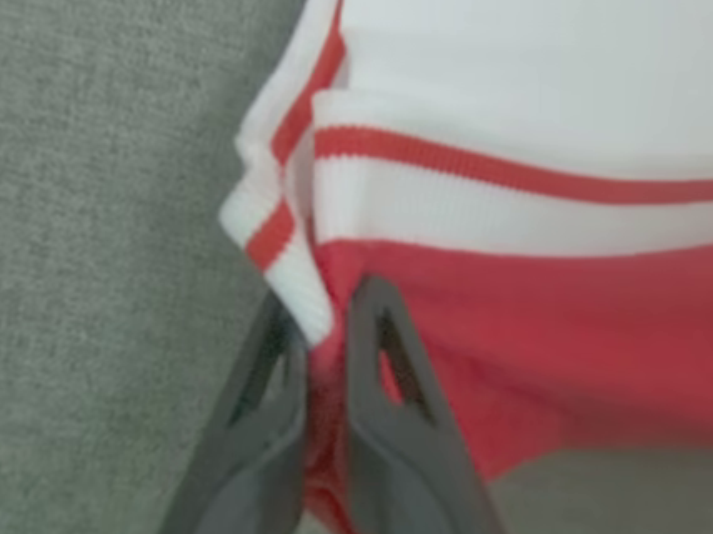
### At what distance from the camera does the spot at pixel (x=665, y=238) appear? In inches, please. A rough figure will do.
Roughly 7 inches

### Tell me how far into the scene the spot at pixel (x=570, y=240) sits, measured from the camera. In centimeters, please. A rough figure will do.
Roughly 16 centimeters

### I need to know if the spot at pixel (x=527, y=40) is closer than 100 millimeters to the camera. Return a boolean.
False

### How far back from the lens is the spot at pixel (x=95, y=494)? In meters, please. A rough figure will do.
Roughly 0.12 meters

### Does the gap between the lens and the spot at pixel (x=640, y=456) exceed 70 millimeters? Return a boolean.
True

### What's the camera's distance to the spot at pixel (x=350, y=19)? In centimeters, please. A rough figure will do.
Roughly 15 centimeters

